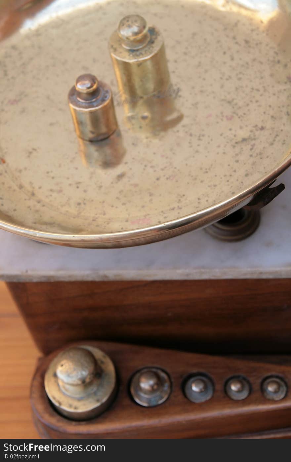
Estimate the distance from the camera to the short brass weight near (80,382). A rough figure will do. 0.43 m
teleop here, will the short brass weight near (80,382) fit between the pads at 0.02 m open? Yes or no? no
